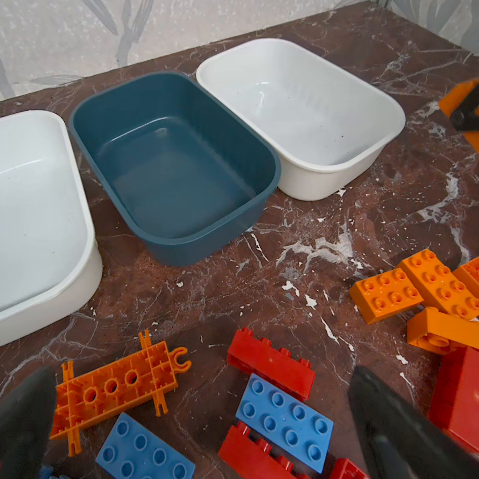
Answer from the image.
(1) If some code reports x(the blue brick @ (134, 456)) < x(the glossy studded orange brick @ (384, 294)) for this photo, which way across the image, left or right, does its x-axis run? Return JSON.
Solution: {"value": "right"}
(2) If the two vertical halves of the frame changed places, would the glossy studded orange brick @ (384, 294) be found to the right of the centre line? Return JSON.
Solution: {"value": "no"}
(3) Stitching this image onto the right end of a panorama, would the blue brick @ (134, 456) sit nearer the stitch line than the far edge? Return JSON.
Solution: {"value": "yes"}
